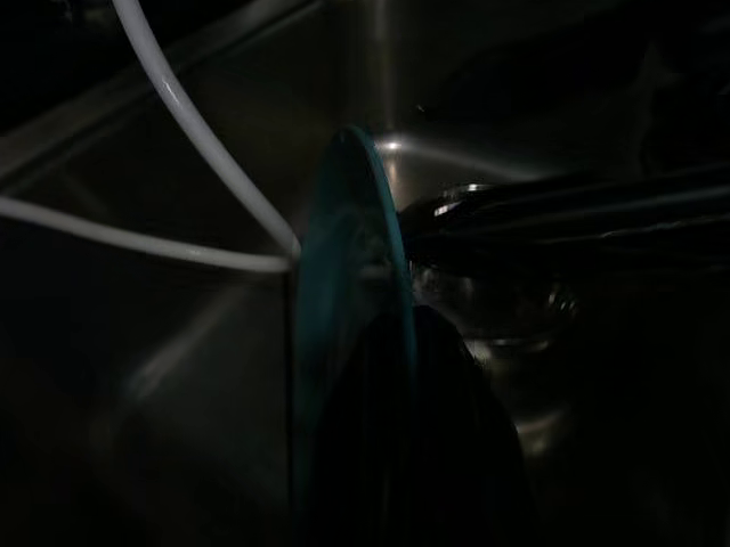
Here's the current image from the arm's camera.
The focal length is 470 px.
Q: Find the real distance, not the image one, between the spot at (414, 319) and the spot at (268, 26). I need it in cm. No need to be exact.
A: 31
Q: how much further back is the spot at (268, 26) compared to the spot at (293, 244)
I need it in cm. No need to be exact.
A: 10
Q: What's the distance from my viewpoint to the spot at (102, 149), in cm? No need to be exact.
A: 26
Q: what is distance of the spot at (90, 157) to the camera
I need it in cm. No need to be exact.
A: 25
